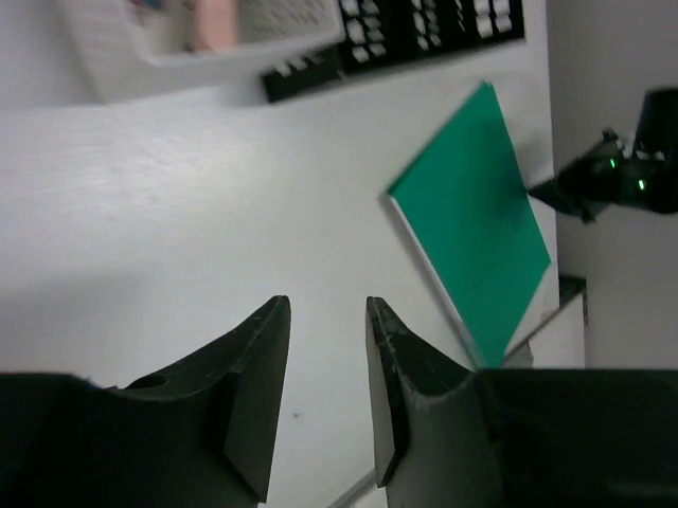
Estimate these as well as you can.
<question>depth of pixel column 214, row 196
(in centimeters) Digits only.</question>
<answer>30.6</answer>
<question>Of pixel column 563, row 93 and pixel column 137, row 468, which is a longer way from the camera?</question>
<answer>pixel column 563, row 93</answer>
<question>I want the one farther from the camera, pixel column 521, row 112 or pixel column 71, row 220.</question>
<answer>pixel column 521, row 112</answer>
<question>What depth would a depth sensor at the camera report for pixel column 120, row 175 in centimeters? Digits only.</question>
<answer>26.5</answer>
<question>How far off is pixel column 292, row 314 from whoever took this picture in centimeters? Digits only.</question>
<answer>36.2</answer>
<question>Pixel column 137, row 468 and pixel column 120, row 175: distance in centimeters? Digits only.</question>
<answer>25.8</answer>
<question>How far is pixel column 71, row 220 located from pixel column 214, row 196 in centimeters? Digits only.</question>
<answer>9.3</answer>
